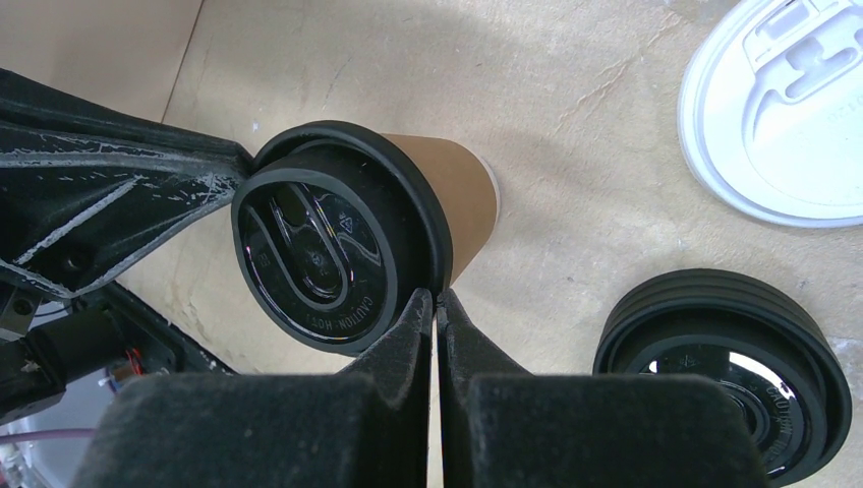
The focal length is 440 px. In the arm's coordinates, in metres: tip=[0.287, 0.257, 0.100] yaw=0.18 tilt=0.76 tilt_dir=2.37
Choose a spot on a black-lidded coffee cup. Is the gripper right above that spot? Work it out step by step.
Black-lidded coffee cup: pixel (366, 207)
Spot straight below the gripper: (524, 234)
Error right in the image ≈ -0.010 m
Error up in the image ≈ 0.032 m
Image right, in the arm's axes = (cos(yaw), sin(yaw)) = (cos(0.18), sin(0.18)) = (0.984, 0.179)
Image up, in the arm's axes = (-sin(yaw), cos(yaw)) = (-0.179, 0.984)
Move = error right × image right + error up × image up = -0.010 × (0.984, 0.179) + 0.032 × (-0.179, 0.984) = (-0.016, 0.030) m
Goal = tip + move = (0.287, 0.257) + (-0.016, 0.030) = (0.271, 0.287) m
Length of the move = √((-0.016)² + 0.030²) = 0.034 m
Lined up (within 0.02 m)? 0.034 ≥ 0.02, so no
